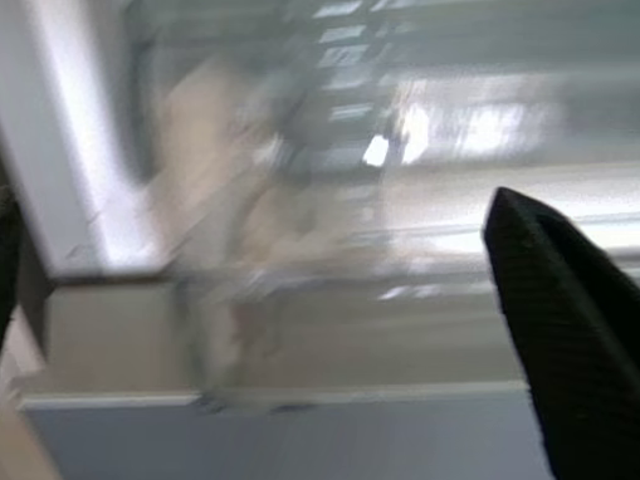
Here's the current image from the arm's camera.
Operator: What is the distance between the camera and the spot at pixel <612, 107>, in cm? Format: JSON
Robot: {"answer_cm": 35.6}
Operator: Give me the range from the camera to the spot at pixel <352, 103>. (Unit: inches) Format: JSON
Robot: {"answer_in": 13.4}
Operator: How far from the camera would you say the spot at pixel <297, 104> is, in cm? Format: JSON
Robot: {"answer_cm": 33.7}
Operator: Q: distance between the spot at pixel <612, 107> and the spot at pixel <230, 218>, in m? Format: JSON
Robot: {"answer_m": 0.163}
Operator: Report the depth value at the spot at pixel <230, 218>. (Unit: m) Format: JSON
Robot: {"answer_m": 0.352}
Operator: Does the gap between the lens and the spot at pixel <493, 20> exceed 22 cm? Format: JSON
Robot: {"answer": true}
